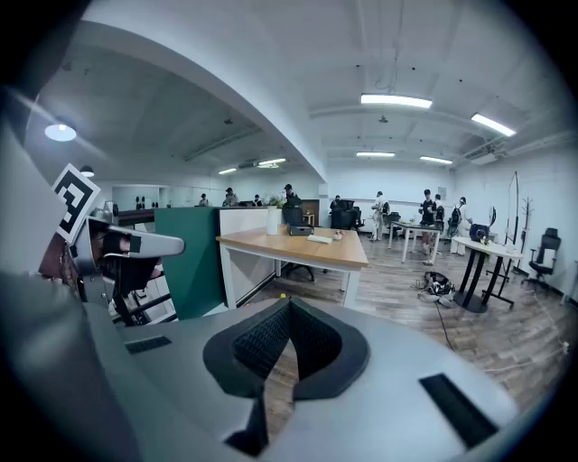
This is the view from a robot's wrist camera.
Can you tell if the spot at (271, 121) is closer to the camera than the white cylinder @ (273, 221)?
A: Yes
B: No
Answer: B: No
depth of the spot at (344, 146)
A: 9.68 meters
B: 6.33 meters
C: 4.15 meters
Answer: C: 4.15 meters
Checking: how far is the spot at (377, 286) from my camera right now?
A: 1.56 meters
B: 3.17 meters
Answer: A: 1.56 meters
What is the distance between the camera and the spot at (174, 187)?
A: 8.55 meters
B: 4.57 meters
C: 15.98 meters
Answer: B: 4.57 meters
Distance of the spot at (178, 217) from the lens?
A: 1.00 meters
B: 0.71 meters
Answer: B: 0.71 meters
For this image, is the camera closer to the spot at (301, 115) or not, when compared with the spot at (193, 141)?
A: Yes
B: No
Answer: A: Yes
